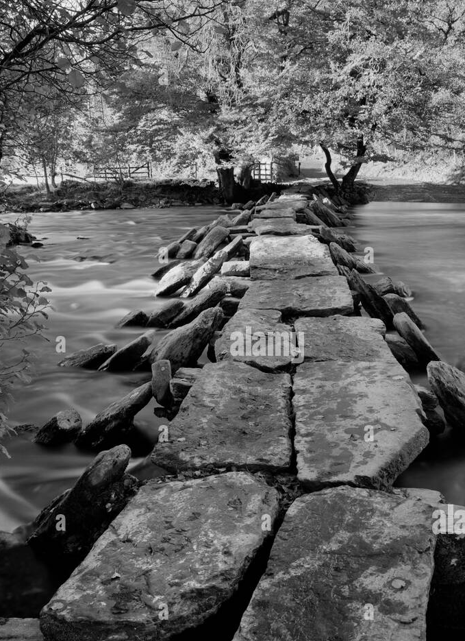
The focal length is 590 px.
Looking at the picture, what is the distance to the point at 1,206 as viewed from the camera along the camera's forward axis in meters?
3.01

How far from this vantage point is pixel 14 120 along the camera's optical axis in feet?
11.1

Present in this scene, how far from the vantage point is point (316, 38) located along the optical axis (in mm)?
15784

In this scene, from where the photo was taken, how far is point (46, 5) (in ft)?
9.31

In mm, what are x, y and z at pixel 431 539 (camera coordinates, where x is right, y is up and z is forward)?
(831, -910, 2341)

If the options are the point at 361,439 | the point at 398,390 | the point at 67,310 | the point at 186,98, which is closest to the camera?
the point at 361,439

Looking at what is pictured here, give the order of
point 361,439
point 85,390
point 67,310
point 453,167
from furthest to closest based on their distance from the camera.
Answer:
1. point 453,167
2. point 67,310
3. point 85,390
4. point 361,439

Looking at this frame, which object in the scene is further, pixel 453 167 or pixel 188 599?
pixel 453 167

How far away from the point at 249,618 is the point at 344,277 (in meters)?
4.92

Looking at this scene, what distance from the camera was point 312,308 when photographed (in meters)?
5.47

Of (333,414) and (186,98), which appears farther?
(186,98)

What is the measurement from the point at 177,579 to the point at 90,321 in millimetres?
6004

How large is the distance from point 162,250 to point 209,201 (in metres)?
10.9

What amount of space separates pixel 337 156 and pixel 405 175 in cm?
556

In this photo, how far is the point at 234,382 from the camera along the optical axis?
3.99 metres

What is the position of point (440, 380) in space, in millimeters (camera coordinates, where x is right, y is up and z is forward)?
(1472, -425, 4062)

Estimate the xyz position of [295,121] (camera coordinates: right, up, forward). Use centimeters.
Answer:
(170, 524, 1612)

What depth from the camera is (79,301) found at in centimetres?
897

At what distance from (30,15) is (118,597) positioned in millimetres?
2643

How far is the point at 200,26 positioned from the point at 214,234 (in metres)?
6.86

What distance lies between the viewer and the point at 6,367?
3160mm

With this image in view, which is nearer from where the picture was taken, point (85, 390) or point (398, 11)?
point (85, 390)

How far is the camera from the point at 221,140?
19216mm
